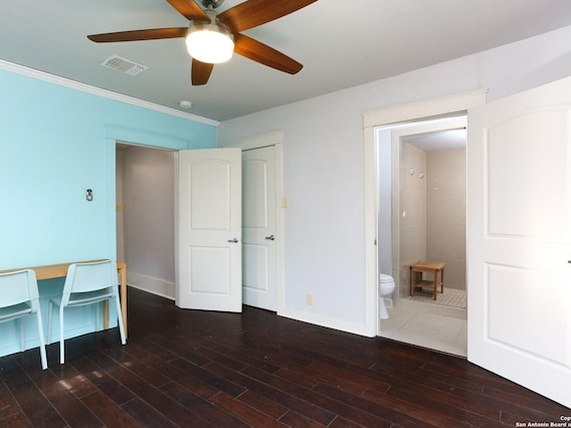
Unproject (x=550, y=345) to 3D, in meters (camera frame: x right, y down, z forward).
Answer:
(1.63, 0.81, 1.92)

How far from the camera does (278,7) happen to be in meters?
1.42

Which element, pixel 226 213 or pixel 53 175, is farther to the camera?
pixel 226 213

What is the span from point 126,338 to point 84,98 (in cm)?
231

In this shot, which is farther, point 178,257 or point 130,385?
point 178,257

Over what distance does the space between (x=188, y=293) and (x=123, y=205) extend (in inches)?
93.0

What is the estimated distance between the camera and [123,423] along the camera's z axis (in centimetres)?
171

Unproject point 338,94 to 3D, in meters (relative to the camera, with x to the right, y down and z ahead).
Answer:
(0.53, -1.20, 3.11)

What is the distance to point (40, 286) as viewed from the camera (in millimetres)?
2693

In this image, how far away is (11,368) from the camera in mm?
2309

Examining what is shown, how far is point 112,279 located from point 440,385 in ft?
8.93

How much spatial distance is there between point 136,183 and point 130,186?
19cm

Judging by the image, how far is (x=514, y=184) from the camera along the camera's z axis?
210 centimetres

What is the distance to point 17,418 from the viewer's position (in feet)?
5.74

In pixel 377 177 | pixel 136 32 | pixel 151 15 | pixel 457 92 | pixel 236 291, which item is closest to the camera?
pixel 136 32

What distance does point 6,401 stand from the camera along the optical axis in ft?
6.27

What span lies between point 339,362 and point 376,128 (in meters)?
2.06

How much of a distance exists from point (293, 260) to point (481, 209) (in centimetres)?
187

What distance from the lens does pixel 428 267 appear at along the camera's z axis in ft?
14.0

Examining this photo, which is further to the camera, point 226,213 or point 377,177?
point 226,213

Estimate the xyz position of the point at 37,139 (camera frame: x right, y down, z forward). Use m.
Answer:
(-2.17, -0.66, 2.66)

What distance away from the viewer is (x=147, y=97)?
3265 millimetres

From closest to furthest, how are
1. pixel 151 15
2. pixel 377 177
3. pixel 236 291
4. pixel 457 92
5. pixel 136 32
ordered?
pixel 136 32
pixel 151 15
pixel 457 92
pixel 377 177
pixel 236 291
